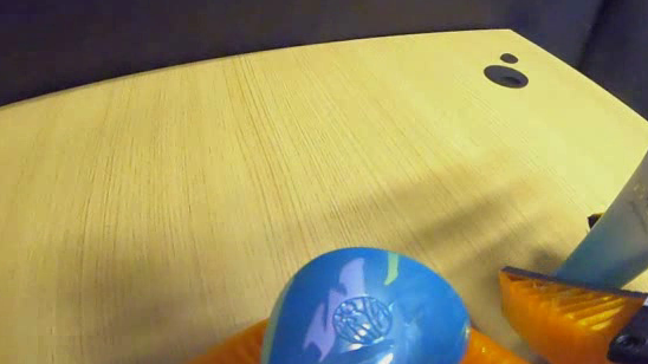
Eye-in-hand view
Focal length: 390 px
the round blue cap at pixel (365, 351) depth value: 8.3 centimeters.
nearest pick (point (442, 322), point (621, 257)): Point (442, 322).
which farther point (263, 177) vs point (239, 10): Point (239, 10).
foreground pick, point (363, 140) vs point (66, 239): Point (66, 239).
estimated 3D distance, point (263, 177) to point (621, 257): 23.1 centimeters.
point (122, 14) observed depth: 29.7 centimeters.
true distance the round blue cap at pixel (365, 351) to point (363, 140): 23.7 centimeters.
